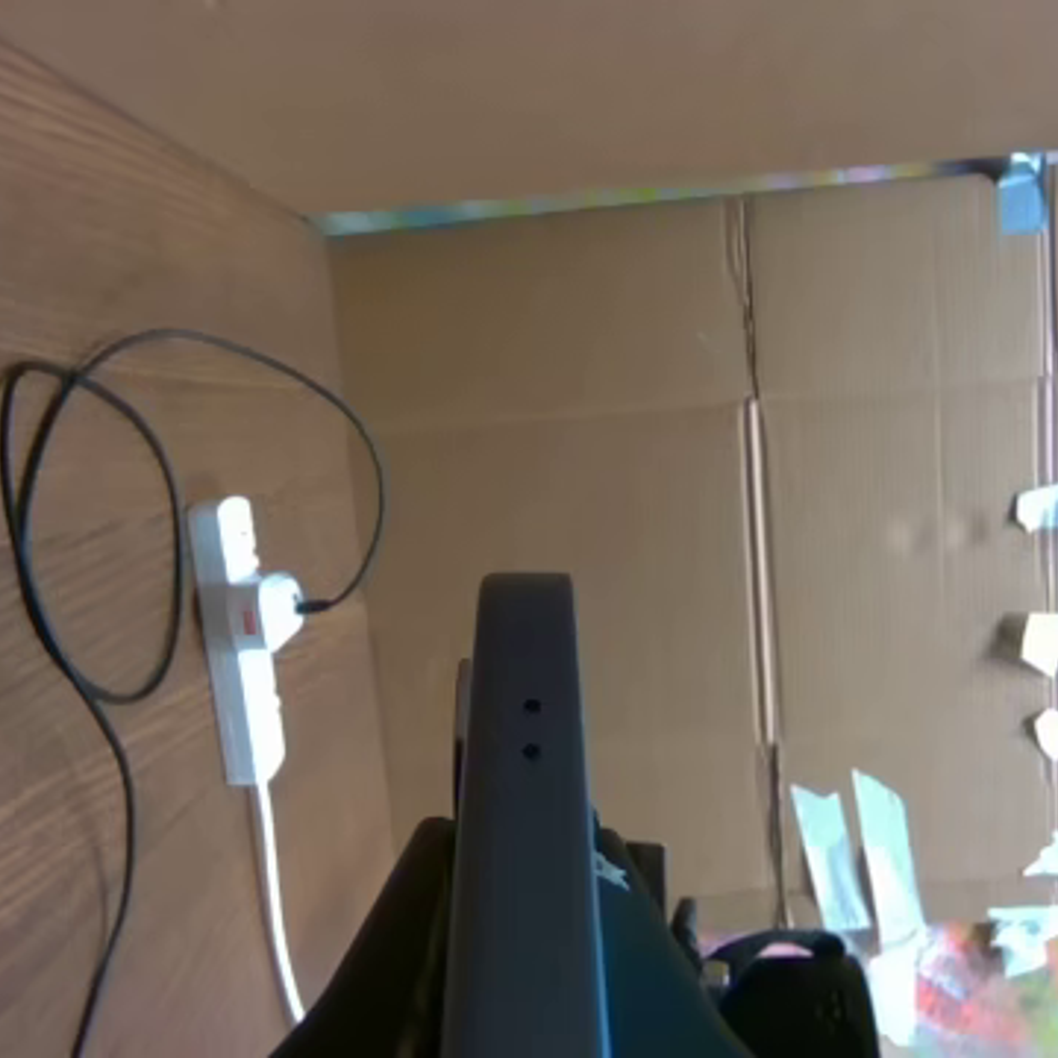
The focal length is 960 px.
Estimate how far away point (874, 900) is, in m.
1.05
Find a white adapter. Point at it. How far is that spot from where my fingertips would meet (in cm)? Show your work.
Where the fingertips would meet: at (524, 868), depth ≈ 9.5 cm
White adapter: at (248, 601), depth ≈ 64.9 cm
Ahead = object depth - fingertip depth = 64.9 - 9.5 = 55.4 cm
Right of the fingertips ≈ -19.3 cm
Down from the fingertips ≈ 1.4 cm
Distance = sqrt(ahead^2 + right^2 + down^2) = sqrt(55.4^2 + (-19.3)^2 + 1.4^2) = 58.7 cm
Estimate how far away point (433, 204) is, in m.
0.94
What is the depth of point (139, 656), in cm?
57.6
